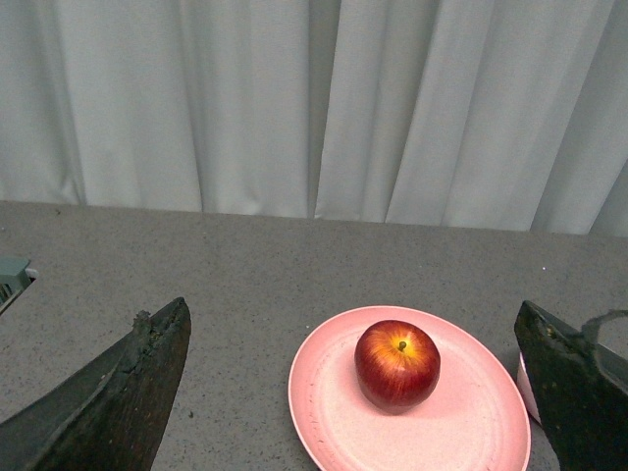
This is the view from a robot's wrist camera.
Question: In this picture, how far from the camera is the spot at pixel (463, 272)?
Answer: It's roughly 59.8 cm from the lens.

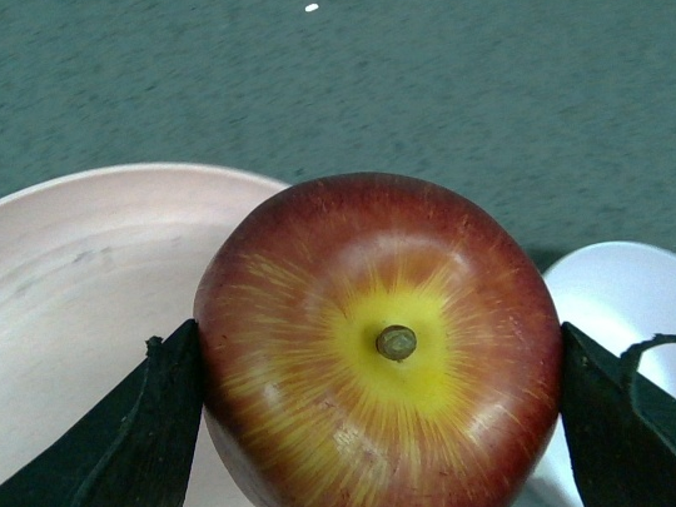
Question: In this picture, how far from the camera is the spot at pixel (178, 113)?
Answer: It's roughly 23.5 cm from the lens.

